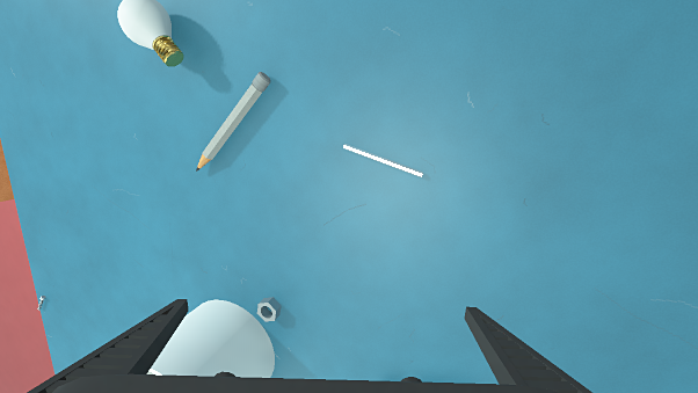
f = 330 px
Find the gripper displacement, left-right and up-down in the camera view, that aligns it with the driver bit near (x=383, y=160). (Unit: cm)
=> 3.1 to the right; 3.4 up
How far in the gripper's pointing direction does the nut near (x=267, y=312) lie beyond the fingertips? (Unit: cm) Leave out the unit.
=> 12.4
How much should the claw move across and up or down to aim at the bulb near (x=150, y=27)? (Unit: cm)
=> 11.5 to the left; 11.2 up
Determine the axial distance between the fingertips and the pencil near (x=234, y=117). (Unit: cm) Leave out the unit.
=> 12.9
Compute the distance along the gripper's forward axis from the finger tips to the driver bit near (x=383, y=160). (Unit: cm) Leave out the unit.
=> 10.0
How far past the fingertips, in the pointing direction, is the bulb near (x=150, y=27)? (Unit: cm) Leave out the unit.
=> 13.3
